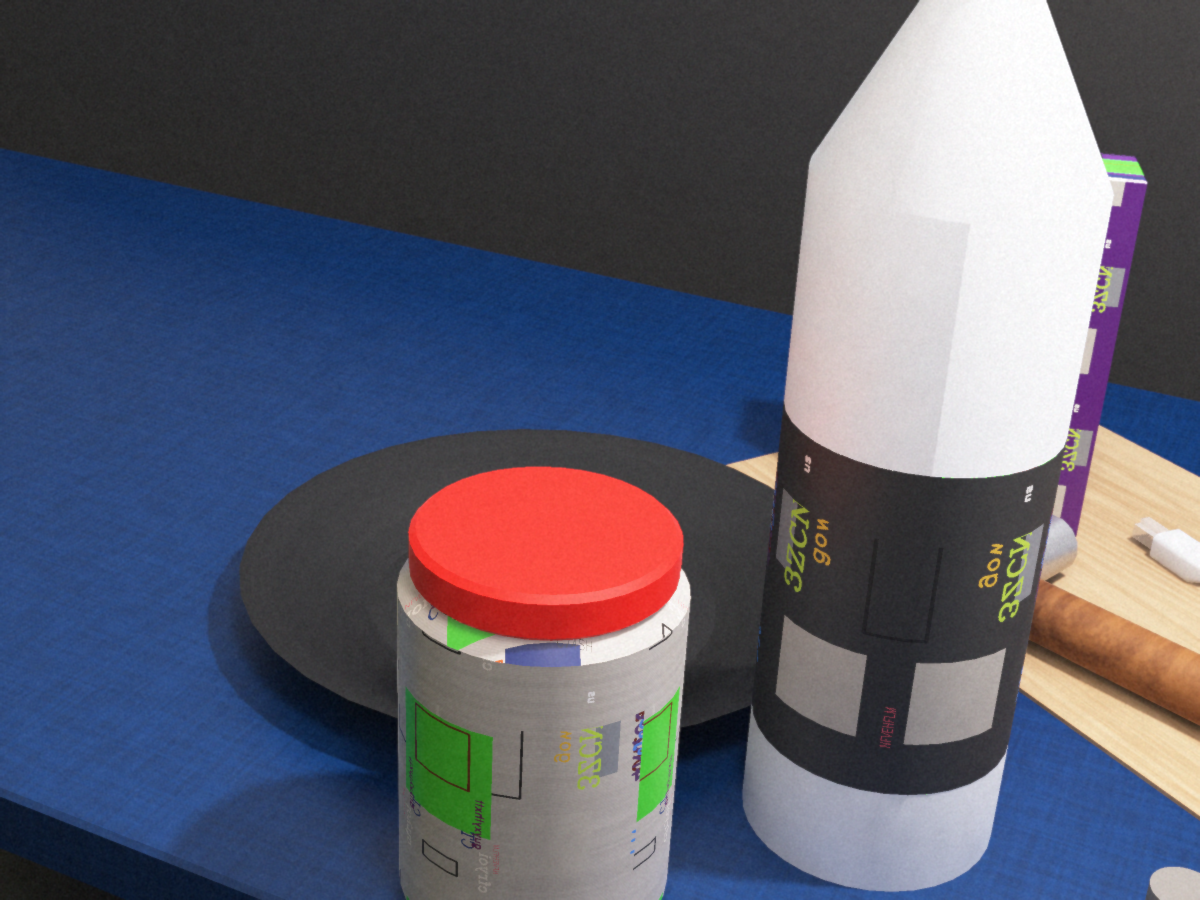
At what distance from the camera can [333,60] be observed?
1231mm

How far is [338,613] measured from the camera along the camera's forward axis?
675 mm

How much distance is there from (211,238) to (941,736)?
27.90 inches

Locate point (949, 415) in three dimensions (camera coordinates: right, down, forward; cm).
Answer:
(10.0, -1.0, 47.7)

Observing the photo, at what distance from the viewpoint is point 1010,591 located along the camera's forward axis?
0.513 meters

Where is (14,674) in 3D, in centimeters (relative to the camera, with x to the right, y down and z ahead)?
(-22.5, 8.6, 64.1)

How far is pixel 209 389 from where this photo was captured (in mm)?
882

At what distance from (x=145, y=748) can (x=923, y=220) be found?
0.340 m

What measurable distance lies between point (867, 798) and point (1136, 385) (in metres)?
0.605

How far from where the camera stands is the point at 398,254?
108.1cm

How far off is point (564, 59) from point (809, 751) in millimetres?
716

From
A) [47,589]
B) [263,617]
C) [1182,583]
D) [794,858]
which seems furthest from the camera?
[1182,583]

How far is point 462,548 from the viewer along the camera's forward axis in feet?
1.567

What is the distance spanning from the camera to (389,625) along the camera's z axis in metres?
0.678

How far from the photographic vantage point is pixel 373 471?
76.2 centimetres

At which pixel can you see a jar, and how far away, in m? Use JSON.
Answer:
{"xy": [539, 689], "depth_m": 0.465}

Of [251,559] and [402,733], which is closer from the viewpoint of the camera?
[402,733]

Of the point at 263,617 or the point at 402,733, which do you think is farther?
the point at 263,617
